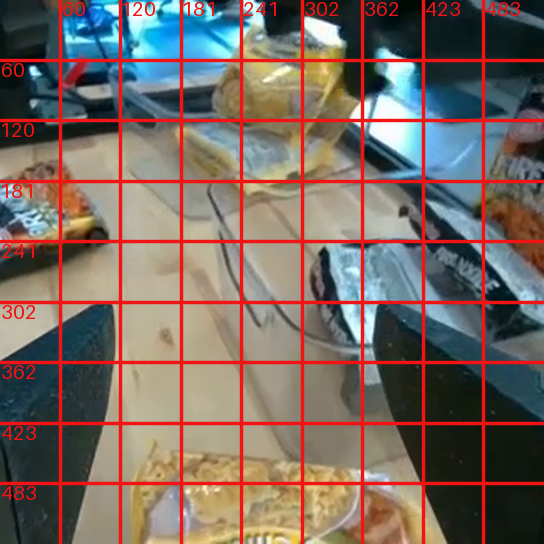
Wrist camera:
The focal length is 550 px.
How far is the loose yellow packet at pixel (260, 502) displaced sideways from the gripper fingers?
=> Right: 0.6 in
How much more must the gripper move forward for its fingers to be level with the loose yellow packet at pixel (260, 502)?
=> 3.6 in
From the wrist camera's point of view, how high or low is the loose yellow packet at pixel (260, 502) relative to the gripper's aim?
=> Down: 5.5 in
